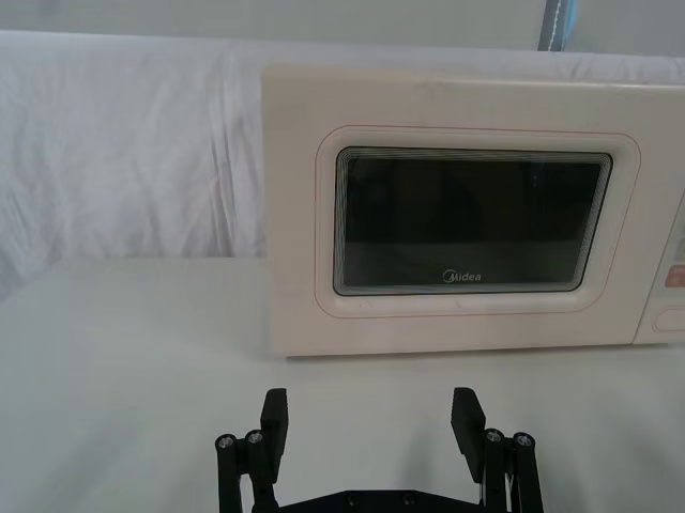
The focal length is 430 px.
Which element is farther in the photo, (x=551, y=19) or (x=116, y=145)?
(x=551, y=19)

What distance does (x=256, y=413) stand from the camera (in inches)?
13.27

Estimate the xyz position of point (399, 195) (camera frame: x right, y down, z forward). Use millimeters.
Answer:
(42, -49, 331)

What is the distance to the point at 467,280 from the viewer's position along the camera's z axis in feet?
1.22

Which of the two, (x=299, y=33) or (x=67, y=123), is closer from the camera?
(x=67, y=123)

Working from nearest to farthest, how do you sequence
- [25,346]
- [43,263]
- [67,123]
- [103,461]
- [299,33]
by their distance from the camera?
[103,461]
[25,346]
[67,123]
[43,263]
[299,33]

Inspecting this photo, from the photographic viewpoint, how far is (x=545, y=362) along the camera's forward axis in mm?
396

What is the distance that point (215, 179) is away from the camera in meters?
0.65

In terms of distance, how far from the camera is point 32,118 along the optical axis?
0.59 metres

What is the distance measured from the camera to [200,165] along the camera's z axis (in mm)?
641

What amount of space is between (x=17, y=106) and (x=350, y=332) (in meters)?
0.58

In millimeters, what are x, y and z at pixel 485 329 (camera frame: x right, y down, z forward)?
(127, 66, 386)

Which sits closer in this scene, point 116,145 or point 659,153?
point 659,153

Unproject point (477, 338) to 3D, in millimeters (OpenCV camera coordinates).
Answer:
(122, 74, 389)

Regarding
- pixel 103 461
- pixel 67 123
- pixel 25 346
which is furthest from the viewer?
pixel 67 123

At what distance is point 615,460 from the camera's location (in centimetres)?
30.0

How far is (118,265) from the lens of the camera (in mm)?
589

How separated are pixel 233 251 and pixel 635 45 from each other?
3.001 feet

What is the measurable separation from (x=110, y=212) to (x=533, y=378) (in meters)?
0.62

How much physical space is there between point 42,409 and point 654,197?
20.73 inches

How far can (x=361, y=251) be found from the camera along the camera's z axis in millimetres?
348

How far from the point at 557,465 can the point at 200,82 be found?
2.024 feet

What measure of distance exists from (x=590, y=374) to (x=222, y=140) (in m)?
0.56
